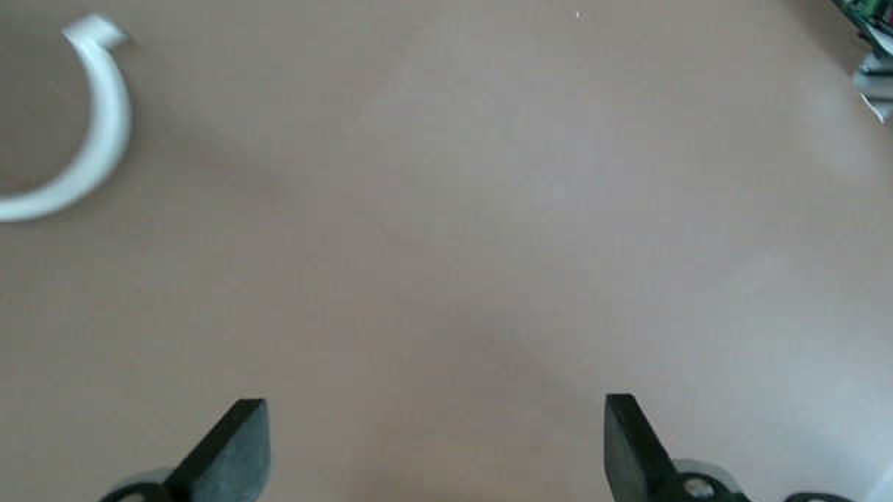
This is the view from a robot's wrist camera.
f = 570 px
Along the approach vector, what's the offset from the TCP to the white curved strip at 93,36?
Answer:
Looks like 0.242 metres.
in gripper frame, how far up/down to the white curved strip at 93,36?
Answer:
It's 0.151 metres up in the gripper's frame.
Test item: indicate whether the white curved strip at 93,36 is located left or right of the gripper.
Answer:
For the white curved strip at 93,36, it's left.
